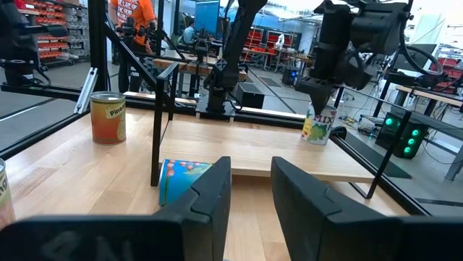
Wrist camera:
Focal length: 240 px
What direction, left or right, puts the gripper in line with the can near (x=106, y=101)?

left

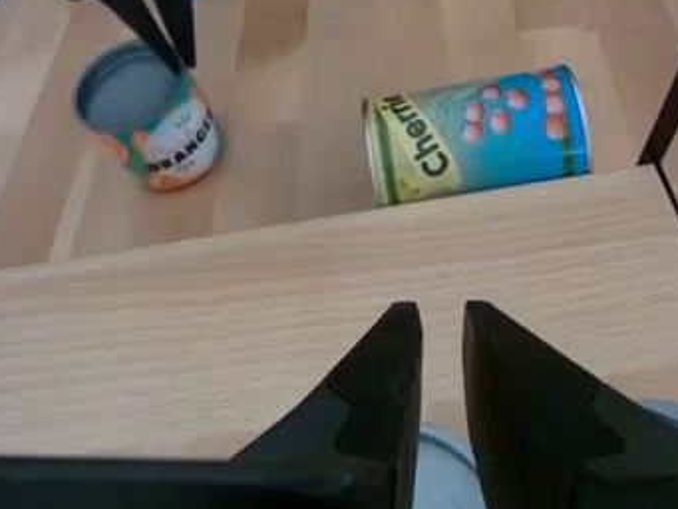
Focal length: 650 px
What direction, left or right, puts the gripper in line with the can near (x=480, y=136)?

right

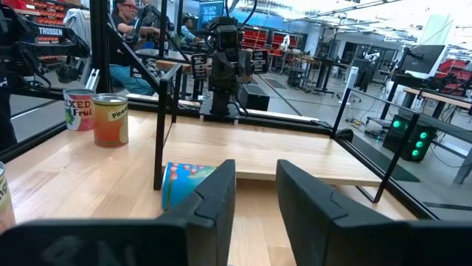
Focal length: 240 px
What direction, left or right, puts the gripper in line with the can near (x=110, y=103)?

left

